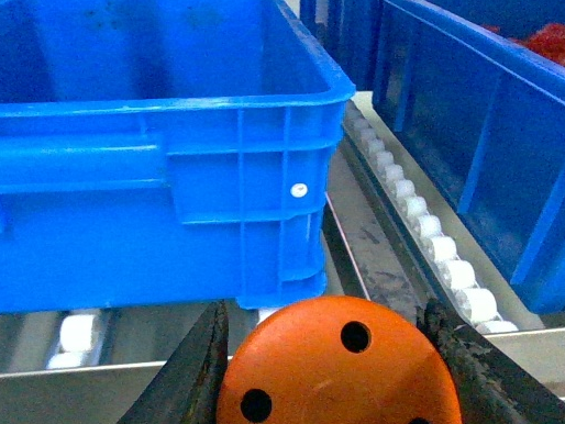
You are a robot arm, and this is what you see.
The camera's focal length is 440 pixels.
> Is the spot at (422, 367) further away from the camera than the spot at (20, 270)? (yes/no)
no
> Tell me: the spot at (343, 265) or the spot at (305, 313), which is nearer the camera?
the spot at (305, 313)
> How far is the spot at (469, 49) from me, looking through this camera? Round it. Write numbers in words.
forty-one centimetres
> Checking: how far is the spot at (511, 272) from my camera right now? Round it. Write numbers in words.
thirty-seven centimetres
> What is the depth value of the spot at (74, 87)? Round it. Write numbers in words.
sixty-one centimetres
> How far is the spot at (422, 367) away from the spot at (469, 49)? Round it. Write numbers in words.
forty centimetres
